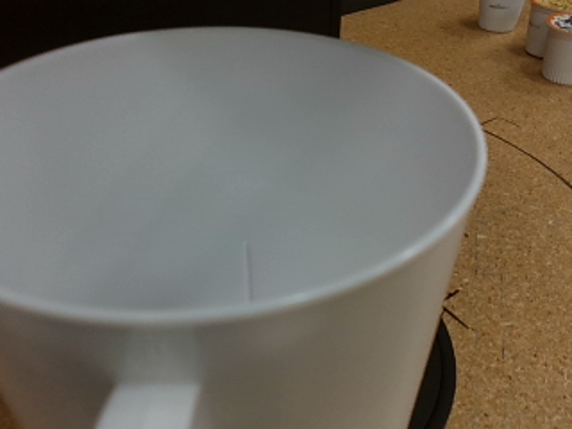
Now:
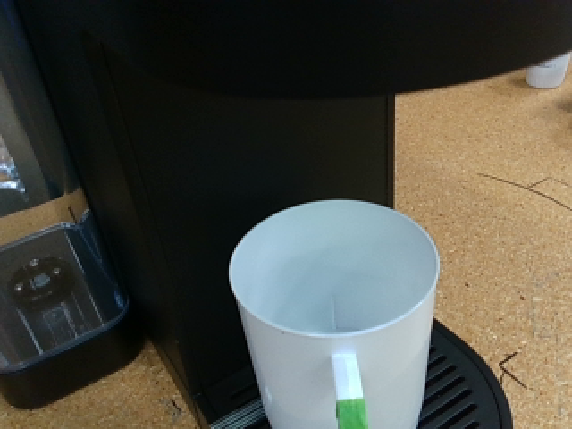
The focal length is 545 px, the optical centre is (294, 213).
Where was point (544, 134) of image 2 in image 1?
[494, 76]
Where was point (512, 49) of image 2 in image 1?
out of view
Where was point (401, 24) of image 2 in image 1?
moved
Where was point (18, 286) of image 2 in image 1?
out of view
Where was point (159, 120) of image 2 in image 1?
out of view
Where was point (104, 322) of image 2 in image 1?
out of view
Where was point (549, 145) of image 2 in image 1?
[499, 86]
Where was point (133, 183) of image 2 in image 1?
out of view
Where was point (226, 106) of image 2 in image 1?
out of view
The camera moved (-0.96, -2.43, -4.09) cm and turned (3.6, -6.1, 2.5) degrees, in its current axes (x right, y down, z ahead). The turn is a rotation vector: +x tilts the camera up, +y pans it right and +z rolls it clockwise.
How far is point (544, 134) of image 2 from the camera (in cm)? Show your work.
Match in image 1: (494, 76)
Lens distortion: small
Without the rotation = (494, 76) rotated by (-3.6, 6.1, -2.5) degrees = (553, 96)
Disparity in y = 96 − 134 = -38 px
Pixels from centre = 96 − 213 = -117 px
Depth = (focal length × move down − pixels from centre × move ahead) / disparity = (545 × (-2.43) − (-117) × (-4.09)) / (-38) = (-1324.35 − 478.53) / (-38) = -1802.88 / (-38) = 47.4 cm
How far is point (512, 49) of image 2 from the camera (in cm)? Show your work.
Match in image 1: out of view, so can't triangulate
Estimated depth ≈ 9.5 cm
